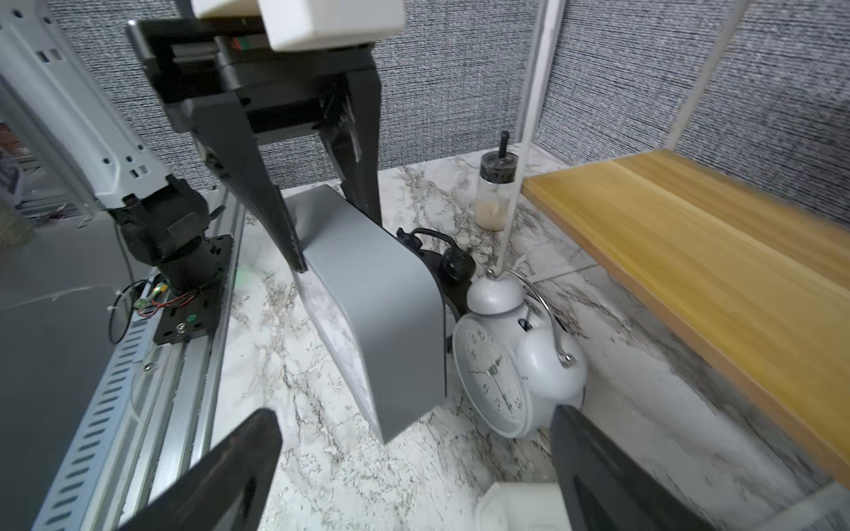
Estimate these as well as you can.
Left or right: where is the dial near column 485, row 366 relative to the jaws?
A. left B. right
B.
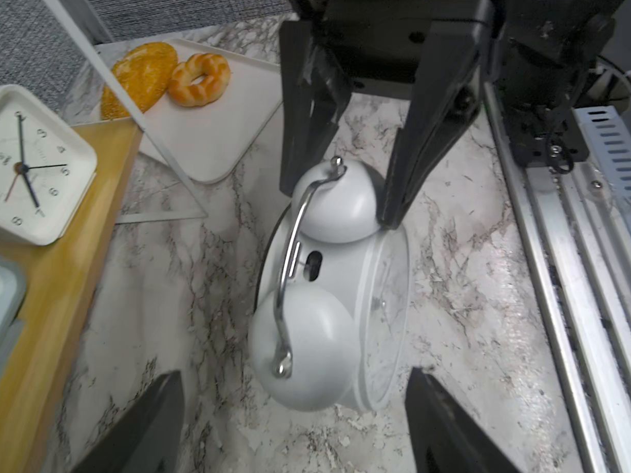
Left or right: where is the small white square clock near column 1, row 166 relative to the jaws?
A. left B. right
A.
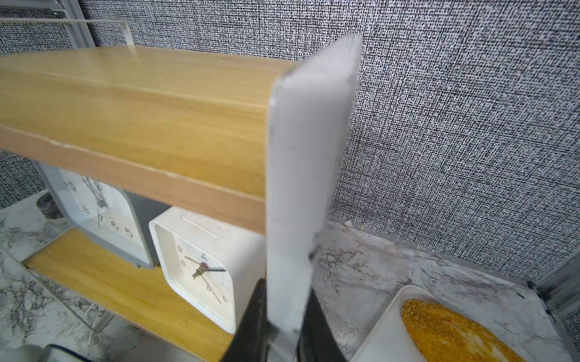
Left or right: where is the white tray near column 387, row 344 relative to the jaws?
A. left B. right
B.
